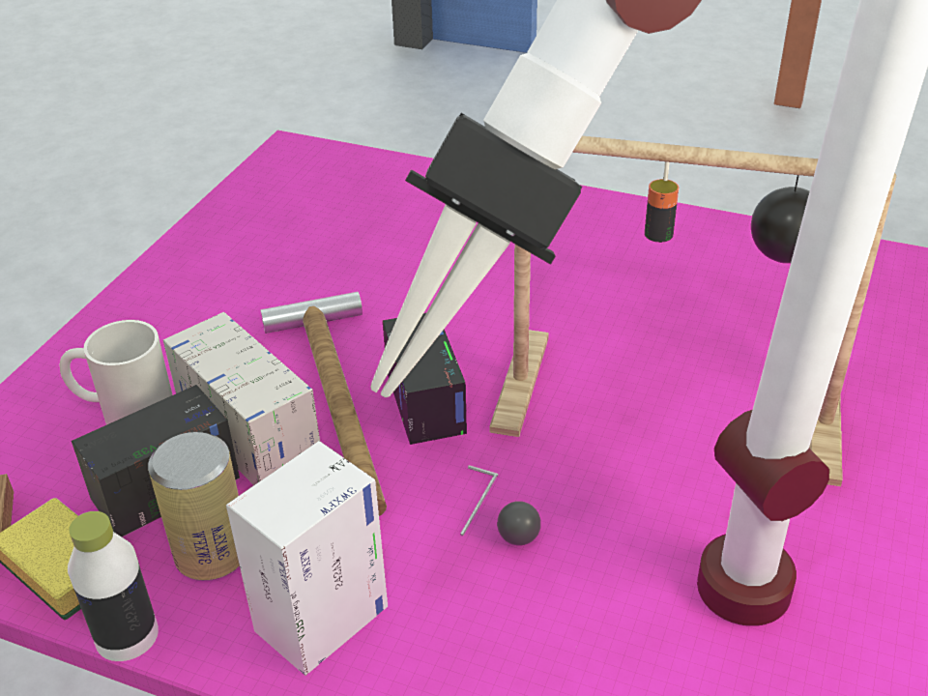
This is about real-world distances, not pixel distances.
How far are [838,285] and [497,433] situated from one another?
45.0 centimetres

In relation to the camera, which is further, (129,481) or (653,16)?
(129,481)

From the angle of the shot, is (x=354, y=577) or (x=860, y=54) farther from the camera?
(x=354, y=577)

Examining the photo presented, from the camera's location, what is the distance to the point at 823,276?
721 mm

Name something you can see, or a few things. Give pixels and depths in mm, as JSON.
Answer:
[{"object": "mug", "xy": [125, 378], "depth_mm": 1057}]

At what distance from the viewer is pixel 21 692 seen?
73.93 inches

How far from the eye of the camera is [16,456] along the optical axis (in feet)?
3.583

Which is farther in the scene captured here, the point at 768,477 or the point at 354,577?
the point at 354,577

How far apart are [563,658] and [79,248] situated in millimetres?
2367

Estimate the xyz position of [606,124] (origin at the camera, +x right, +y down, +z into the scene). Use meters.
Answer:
(0.438, -0.688, 3.413)

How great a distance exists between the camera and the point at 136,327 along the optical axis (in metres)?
1.101

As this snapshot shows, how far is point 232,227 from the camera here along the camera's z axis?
55.47 inches

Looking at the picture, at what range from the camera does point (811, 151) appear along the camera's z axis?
10.686 feet

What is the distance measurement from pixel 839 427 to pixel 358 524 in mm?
507

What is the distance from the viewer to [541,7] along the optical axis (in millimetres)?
4138

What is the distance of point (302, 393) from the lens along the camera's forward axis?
1.016 metres

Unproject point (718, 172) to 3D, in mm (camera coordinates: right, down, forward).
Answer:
(728, -502, 3173)

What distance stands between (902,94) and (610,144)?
1.120 feet
